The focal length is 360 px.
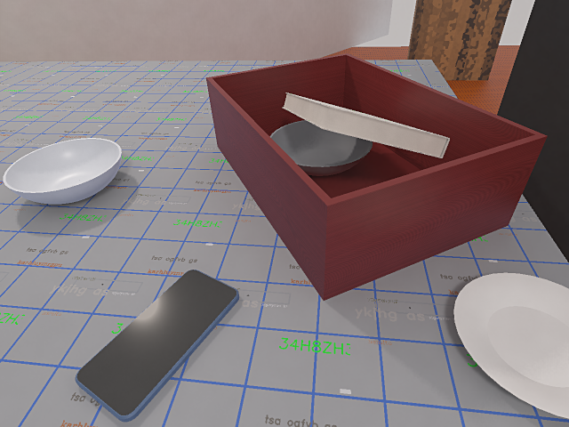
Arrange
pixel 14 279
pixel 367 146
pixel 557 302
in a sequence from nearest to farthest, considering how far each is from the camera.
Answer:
pixel 557 302
pixel 14 279
pixel 367 146

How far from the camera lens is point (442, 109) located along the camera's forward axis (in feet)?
1.579

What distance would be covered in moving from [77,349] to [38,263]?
0.149 meters

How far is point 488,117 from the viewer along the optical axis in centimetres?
42.2

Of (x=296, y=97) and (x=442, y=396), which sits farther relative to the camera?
(x=296, y=97)

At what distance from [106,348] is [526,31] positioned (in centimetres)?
115.8

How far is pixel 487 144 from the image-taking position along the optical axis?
1.422 feet

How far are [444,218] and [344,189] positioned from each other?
16.6 centimetres

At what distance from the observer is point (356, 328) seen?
1.120ft

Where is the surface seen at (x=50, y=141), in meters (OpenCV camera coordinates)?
(-0.442, -0.135, 0.687)

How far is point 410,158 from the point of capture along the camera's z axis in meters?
0.567

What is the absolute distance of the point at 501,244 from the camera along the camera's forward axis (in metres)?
0.423

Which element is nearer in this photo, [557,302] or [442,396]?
[442,396]

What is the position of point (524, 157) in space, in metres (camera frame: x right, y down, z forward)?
(0.250, -0.059, 0.379)

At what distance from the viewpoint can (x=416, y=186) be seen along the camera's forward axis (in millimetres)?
330

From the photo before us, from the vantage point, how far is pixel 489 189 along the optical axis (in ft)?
1.260

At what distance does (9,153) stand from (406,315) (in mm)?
715

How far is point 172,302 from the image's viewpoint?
36.4cm

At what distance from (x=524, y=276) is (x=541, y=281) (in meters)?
0.015

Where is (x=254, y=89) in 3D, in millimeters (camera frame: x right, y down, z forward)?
(-50, -207, 608)

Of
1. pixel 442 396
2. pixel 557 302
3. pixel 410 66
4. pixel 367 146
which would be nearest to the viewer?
pixel 442 396

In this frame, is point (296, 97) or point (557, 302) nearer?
point (557, 302)

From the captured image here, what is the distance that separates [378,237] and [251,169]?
20.4 cm
